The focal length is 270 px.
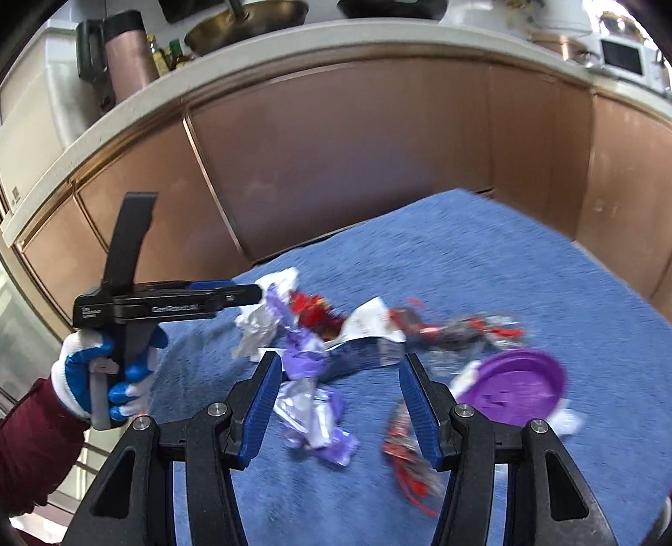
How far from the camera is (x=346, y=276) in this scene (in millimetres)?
342

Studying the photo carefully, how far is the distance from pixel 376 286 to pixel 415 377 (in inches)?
8.78

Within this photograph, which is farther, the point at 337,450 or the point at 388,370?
the point at 388,370

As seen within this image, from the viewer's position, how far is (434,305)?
27.0cm

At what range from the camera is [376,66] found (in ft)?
1.159

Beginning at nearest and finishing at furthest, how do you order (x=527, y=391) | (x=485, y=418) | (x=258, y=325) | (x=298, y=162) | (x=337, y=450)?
(x=485, y=418) < (x=527, y=391) < (x=337, y=450) < (x=258, y=325) < (x=298, y=162)

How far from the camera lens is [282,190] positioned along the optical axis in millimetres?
452

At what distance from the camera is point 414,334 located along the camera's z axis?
0.226 metres

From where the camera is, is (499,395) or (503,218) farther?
(503,218)

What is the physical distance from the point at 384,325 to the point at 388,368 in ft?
0.138

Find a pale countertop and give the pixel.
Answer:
(256,51)

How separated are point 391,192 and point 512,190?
1.230ft

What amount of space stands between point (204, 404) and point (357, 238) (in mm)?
308

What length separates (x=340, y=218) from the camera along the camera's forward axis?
20.26 inches

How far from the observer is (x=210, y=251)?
1.570ft

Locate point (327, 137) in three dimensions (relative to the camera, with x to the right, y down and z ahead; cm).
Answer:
(-1.4, -23.2, 41.7)

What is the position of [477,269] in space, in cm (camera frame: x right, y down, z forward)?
(17.3, -0.7, 29.5)

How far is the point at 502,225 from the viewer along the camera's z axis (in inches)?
13.73
